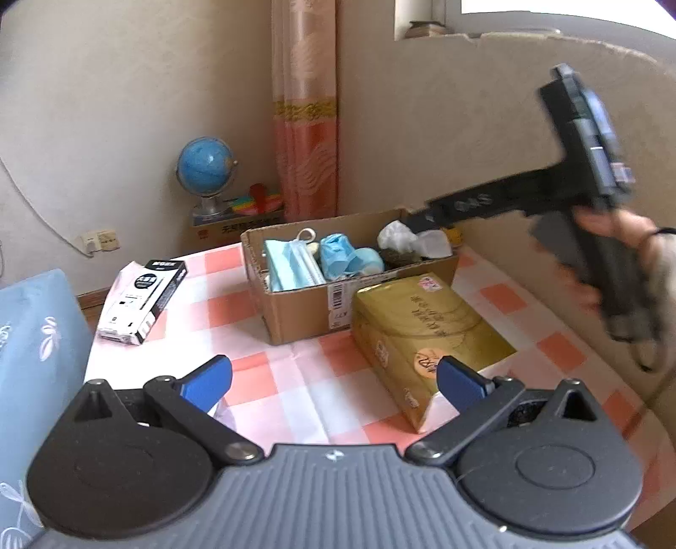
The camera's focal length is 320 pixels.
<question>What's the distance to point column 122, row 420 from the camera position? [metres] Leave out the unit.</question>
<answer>0.061</answer>
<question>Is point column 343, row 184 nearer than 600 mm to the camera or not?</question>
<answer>No.</answer>
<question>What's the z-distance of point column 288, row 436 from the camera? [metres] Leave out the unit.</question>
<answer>0.235</answer>
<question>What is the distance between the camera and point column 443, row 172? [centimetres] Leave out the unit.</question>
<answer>51.8</answer>
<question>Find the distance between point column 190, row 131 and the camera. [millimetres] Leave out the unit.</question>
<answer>1013</answer>
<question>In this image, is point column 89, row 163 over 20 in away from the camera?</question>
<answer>Yes.</answer>
